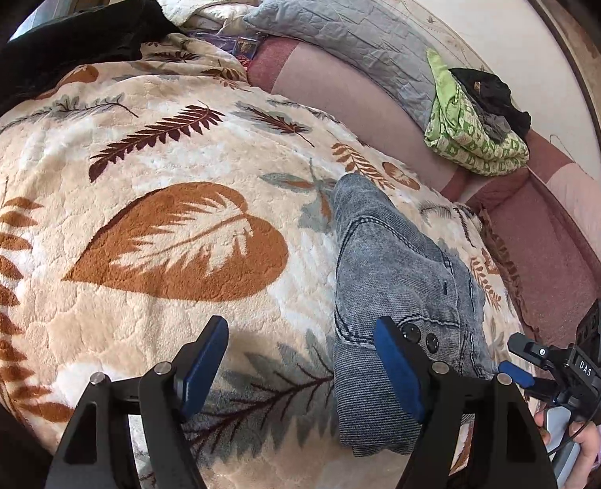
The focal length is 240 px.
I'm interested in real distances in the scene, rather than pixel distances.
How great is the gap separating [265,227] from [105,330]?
0.472ft

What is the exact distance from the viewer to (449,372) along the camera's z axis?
0.064 metres

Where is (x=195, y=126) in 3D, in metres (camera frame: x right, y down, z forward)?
(-0.128, -0.146, 0.252)

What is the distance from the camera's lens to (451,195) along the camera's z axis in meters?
0.731

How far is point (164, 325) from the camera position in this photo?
0.109 metres

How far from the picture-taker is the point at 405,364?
7.4cm

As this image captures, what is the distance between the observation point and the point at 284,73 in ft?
1.721

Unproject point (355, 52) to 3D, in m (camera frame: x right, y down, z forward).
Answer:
(0.144, -0.512, 0.483)

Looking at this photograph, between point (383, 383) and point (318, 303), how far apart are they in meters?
0.080

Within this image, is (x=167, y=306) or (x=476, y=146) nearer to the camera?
(x=167, y=306)

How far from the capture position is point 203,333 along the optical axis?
9.2cm

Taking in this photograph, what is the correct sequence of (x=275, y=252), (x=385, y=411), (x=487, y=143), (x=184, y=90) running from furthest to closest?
(x=487, y=143) > (x=184, y=90) > (x=275, y=252) > (x=385, y=411)

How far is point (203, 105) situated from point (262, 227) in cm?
24.7

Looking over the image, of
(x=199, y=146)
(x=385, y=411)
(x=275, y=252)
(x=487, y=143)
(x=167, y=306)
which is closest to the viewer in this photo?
(x=385, y=411)

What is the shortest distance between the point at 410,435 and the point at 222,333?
0.106 meters

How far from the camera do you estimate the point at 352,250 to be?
6.90 inches

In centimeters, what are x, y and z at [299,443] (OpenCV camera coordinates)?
(0.0, 11.1, 10.3)

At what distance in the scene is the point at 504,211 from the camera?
670 millimetres

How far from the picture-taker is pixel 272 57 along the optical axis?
0.505 meters

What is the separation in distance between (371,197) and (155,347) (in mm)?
203

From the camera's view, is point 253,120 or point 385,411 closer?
point 385,411

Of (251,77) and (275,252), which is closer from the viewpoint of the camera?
(275,252)

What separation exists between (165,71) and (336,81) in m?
0.429
